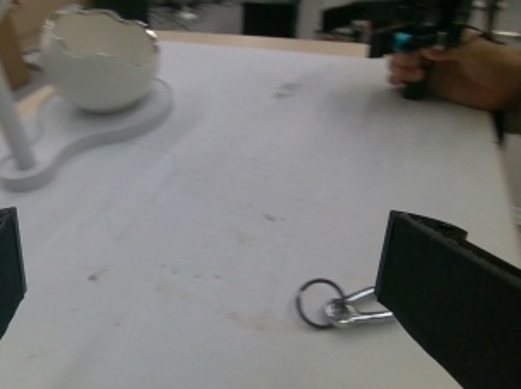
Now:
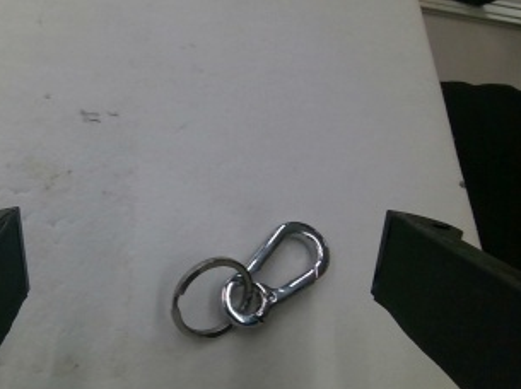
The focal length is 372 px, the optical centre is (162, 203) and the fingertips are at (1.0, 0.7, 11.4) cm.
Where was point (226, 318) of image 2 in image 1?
[328, 321]
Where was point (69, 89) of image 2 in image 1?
[261, 205]
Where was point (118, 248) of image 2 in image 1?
[272, 275]
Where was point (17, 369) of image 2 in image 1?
[207, 309]
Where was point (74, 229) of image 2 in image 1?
[251, 262]
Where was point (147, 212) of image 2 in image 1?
[292, 264]
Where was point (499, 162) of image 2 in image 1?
out of view
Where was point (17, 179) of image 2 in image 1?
[225, 235]
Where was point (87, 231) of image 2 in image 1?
[257, 264]
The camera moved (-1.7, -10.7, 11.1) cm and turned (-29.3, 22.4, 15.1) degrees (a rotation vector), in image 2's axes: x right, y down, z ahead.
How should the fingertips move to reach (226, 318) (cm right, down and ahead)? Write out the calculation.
Match in image 1: (328, 321)
Lens distortion: small
With the camera's turn undone = (328, 321) rotated by (29.3, -22.4, -15.1) degrees = (169, 99)
Shift in y = 99 - 318 = -219 px
Pixels from centre = 99 - 203 = -104 px
Depth = (focal length × move down - pixels from centre × move ahead) / shift = (372 × (-10.7) - (-104) × 11.1) / (-219) = (-3980.4 - (-1154.4)) / (-219) = -2826 / (-219) = 12.9 cm
Right of the camera = (x - centre x) × depth / focal length = (226 - 162) × 12.9 / 372 = 2.2 cm
Down from the camera = (y - centre y) × depth / focal length = (318 - 203) × 12.9 / 372 = 4.0 cm
Offset = (right, down, depth) - fingertips = (2.2, 4.0, 12.9) - (1.0, 0.7, 11.4) = (1.2, 3.3, 1.5) cm
Between the fingers? no
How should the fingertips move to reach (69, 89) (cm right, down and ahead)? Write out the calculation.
Match in image 1: (261, 205)
Lens distortion: small
With the camera's turn undone = (261, 205) rotated by (29.3, -22.4, -15.1) degrees = (83, -11)
Shift in y = -11 - 89 = -100 px
Pixels from centre = -11 - 203 = -214 px
Depth = (focal length × move down - pixels from centre × move ahead) / shift = (372 × (-10.7) - (-214) × 11.1) / (-100) = (-3980.4 - (-2375.4)) / (-100) = -1605 / (-100) = 16.1 cm
Right of the camera = (x - centre x) × depth / focal length = (69 - 162) × 16.1 / 372 = -4.0 cm
Down from the camera = (y - centre y) × depth / focal length = (89 - 203) × 16.1 / 372 = -4.9 cm
Offset = (right, down, depth) - fingertips = (-4.0, -4.9, 16.1) - (1.0, 0.7, 11.4) = (-5.0, -5.6, 4.7) cm
Between the fingers? no
